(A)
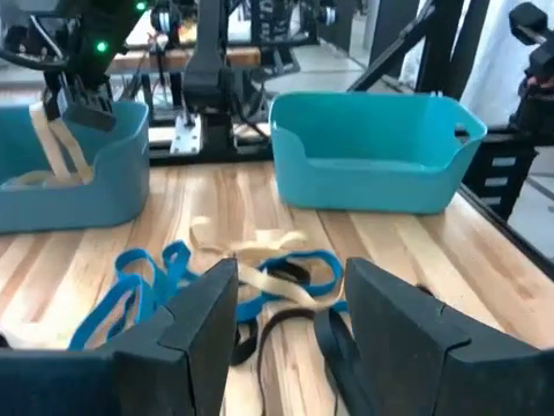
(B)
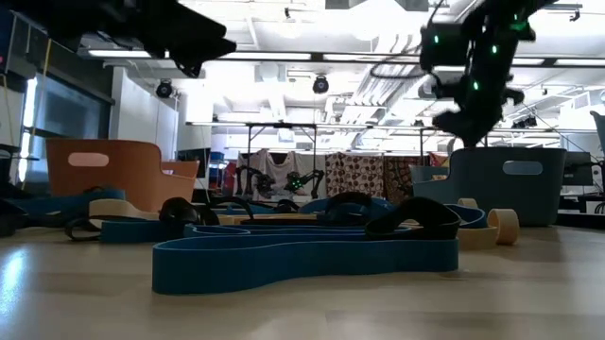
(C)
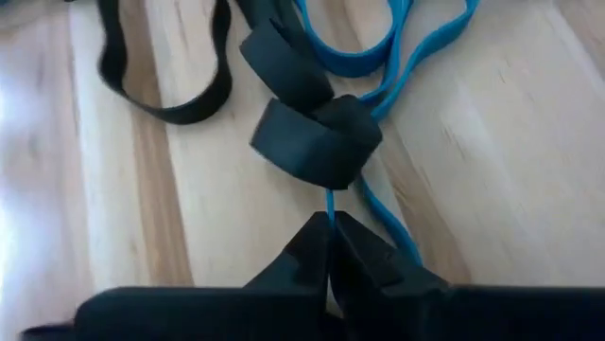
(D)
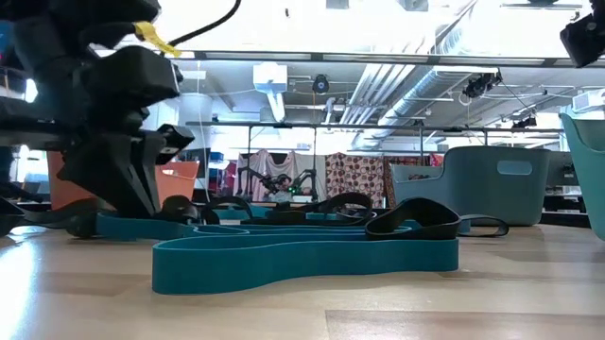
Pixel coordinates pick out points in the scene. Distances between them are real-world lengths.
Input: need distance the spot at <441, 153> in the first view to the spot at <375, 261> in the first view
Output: About 25.8 cm.
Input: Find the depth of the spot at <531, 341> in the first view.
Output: About 35.1 cm.
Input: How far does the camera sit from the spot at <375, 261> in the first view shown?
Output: About 44.3 cm.
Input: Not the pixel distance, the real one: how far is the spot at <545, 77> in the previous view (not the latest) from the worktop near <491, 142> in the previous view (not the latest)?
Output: About 3.7 cm.
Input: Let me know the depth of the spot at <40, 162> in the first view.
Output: About 58.7 cm.
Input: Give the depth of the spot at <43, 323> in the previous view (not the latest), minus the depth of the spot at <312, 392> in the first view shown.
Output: -17.5 cm.
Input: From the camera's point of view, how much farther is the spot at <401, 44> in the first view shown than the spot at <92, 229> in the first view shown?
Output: About 10.5 cm.
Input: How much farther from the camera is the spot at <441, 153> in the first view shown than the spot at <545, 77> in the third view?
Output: 47.2 cm.
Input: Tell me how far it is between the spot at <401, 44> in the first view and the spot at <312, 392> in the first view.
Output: About 52.2 cm.
